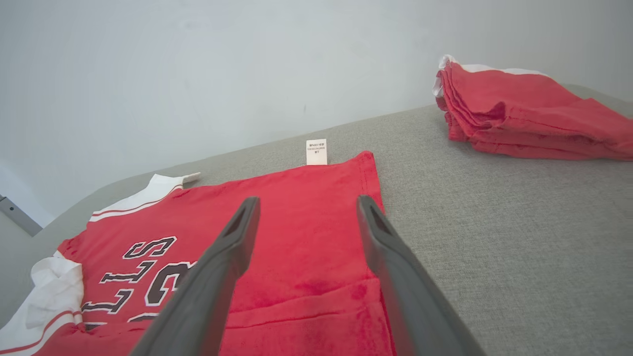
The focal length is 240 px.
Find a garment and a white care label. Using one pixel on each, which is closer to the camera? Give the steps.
Garment: at (306, 310), depth ≈ 16.2 cm
White care label: at (315, 145), depth ≈ 29.8 cm
Compare the depths: 16.2 < 29.8
Closer: garment
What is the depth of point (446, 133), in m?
0.295
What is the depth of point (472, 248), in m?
0.172
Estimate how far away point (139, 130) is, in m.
0.667
